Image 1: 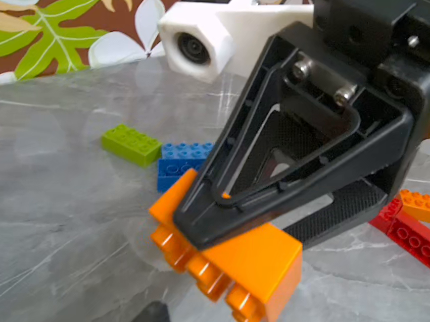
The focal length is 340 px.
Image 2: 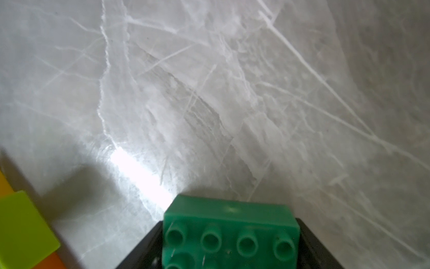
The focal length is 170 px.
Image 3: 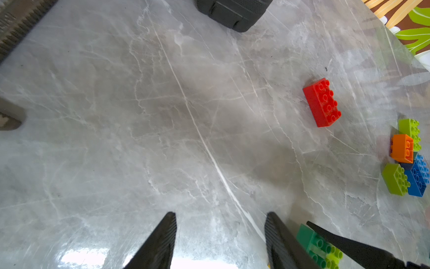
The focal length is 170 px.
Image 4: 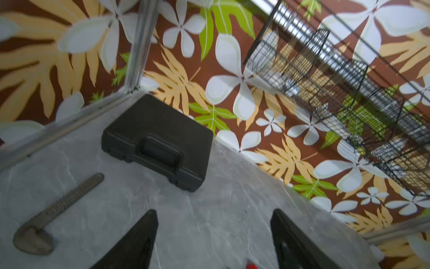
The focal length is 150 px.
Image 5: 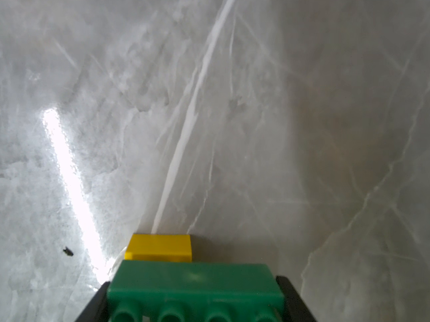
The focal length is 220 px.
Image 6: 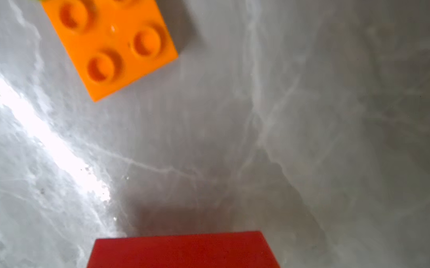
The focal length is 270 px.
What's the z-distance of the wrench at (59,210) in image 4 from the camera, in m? around 0.232 m
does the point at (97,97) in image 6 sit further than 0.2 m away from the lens nope
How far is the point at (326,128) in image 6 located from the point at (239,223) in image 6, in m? around 0.054 m
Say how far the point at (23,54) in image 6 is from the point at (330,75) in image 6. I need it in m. around 0.121 m
